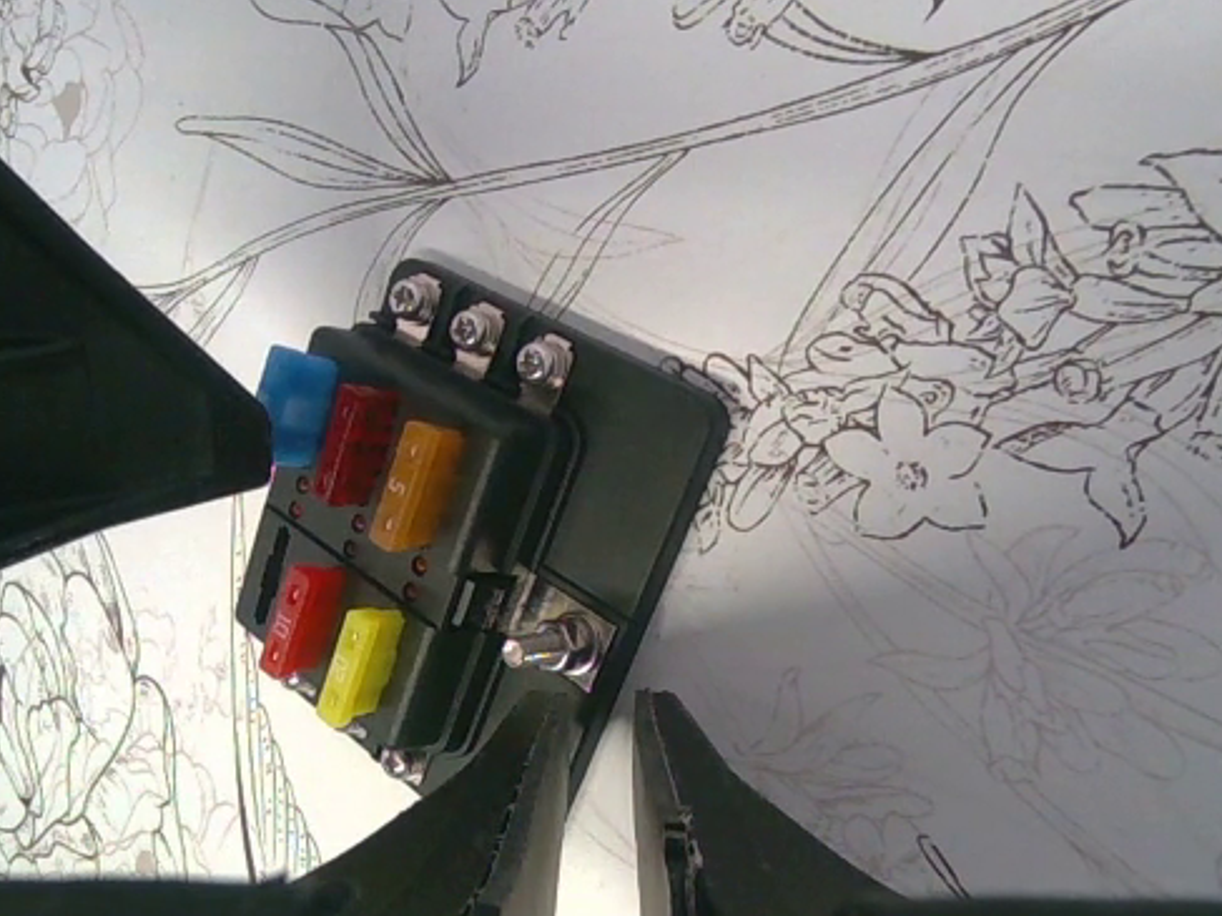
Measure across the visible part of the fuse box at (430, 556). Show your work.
Physical size ~ 7.4 cm
Edges: (354, 738), (533, 312)
Apparent size = sqrt((533 - 354)**2 + (738 - 312)**2) = 462 px
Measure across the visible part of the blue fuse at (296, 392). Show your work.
Physical size ~ 1.8 cm
Edges: (276, 462), (308, 354)
Apparent size = sqrt((308 - 276)**2 + (462 - 354)**2) = 113 px
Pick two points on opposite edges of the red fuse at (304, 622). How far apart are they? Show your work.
Physical size ~ 1.8 cm
Edges: (289, 676), (320, 567)
Apparent size = sqrt((320 - 289)**2 + (676 - 567)**2) = 113 px
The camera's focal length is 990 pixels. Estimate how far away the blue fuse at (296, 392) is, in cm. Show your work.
Depth = focal length * physical size / apparent size = 990 * 1.8 / 113 = 15.8 cm
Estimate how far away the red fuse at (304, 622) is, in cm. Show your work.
Depth = focal length * physical size / apparent size = 990 * 1.8 / 113 = 15.8 cm
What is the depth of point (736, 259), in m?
0.142
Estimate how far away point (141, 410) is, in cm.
12.9
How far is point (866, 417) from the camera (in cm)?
13.3
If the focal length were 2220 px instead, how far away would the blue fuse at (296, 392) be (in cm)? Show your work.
Depth = focal length * physical size / apparent size = 2220 * 1.8 / 113 = 35.4 cm
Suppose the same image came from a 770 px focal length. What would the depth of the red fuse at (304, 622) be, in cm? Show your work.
Depth = focal length * physical size / apparent size = 770 * 1.8 / 113 = 12.3 cm
